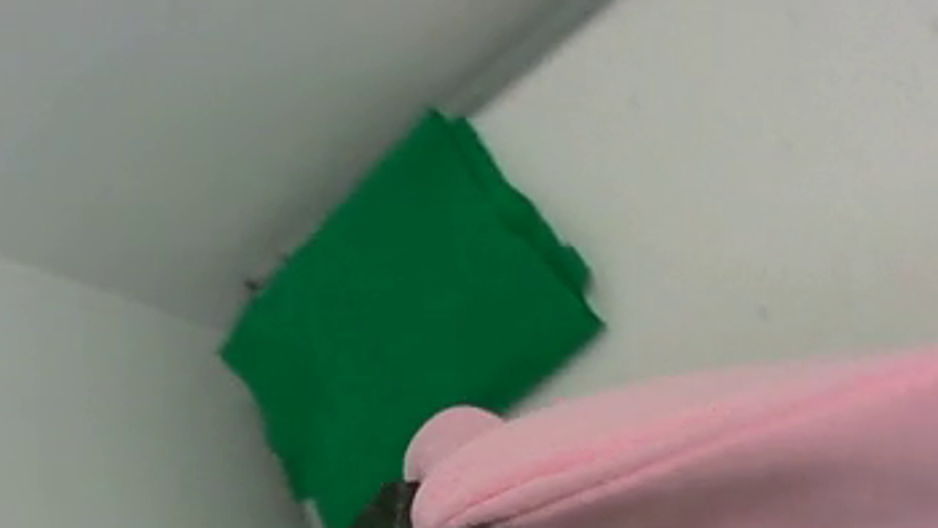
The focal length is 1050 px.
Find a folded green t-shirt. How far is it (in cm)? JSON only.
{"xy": [414, 322], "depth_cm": 67.2}
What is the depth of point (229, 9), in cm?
65.1
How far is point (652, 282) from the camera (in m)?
0.624
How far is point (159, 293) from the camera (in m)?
0.855
